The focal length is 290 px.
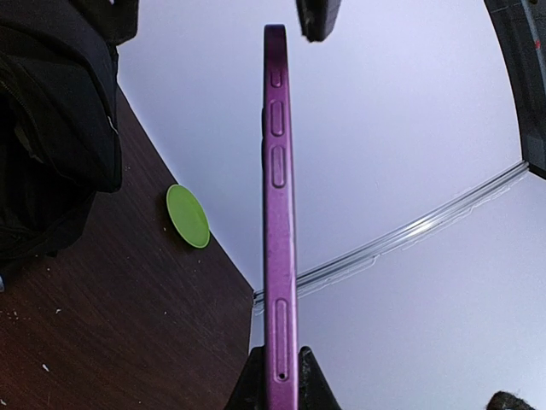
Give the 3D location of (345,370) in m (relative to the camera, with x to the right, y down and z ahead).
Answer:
(0.141, 0.346, 0.522)

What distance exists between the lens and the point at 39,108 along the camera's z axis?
0.142 meters

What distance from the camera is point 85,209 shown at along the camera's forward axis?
0.288m

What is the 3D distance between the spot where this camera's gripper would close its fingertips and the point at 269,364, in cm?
4.0

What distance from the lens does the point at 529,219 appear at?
21.58 inches

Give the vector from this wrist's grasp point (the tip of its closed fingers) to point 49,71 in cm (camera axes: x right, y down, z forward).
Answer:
(-18.3, -15.9, 7.1)

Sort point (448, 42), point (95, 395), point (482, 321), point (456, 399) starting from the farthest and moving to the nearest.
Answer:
1. point (448, 42)
2. point (482, 321)
3. point (456, 399)
4. point (95, 395)

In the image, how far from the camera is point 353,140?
0.669 m

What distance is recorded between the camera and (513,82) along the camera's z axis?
1.923 ft

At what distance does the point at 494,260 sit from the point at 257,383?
692 millimetres

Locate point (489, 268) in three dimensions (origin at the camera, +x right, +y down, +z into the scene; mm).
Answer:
(482, 149, 525)

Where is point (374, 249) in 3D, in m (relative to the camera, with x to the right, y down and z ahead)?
(0.273, 0.131, 0.774)

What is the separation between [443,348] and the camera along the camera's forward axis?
1.462 feet

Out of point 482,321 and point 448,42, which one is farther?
point 448,42

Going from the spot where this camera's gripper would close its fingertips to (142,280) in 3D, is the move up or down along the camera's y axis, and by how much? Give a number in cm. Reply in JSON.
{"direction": "down", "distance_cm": 6.6}

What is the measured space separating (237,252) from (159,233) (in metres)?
0.303

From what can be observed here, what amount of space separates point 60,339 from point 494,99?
3.364ft

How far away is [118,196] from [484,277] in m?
0.755

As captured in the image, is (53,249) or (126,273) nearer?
(53,249)

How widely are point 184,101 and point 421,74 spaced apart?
0.574 metres

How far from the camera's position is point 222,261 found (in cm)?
70.7

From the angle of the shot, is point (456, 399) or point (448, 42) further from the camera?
point (448, 42)

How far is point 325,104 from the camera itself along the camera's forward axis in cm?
63.4

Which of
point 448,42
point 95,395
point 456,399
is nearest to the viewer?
point 95,395

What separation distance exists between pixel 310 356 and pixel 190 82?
25.34 inches

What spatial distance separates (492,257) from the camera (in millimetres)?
541

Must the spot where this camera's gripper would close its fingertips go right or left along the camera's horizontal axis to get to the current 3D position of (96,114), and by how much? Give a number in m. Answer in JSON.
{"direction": "left", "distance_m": 0.171}
